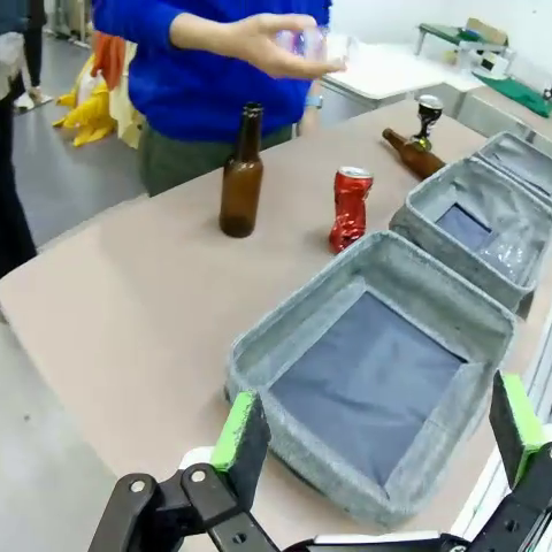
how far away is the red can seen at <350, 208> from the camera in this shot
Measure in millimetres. 564 mm
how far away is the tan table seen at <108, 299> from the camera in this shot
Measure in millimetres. 476 mm
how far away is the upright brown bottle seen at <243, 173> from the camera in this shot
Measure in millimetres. 517 mm
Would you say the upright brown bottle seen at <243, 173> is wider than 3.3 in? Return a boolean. false
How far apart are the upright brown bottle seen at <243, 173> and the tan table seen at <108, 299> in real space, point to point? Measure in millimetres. 232 mm
